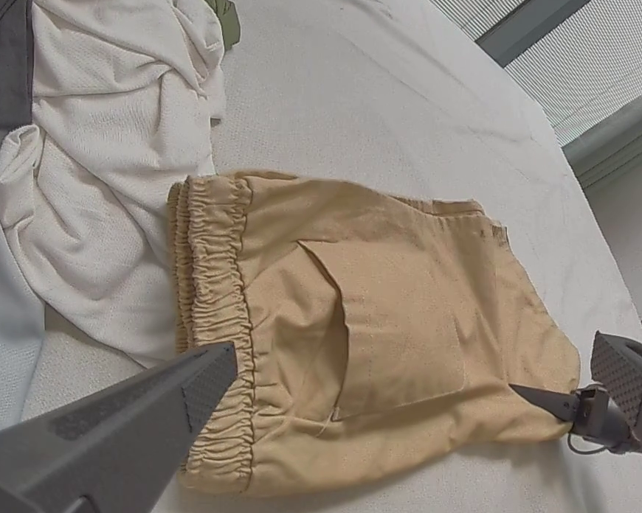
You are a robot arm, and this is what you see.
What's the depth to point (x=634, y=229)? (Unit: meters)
Maybe 1.567 meters.
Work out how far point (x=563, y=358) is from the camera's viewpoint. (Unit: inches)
Close to 16.3 inches.
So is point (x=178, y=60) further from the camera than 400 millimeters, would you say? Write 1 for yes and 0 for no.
0
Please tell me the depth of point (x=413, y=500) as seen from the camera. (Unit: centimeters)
The camera is 26.1 centimeters from point (x=413, y=500).
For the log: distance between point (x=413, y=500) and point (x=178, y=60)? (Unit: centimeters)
I get 34.2 centimeters.
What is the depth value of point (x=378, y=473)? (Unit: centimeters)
22.9 centimeters, roughly.
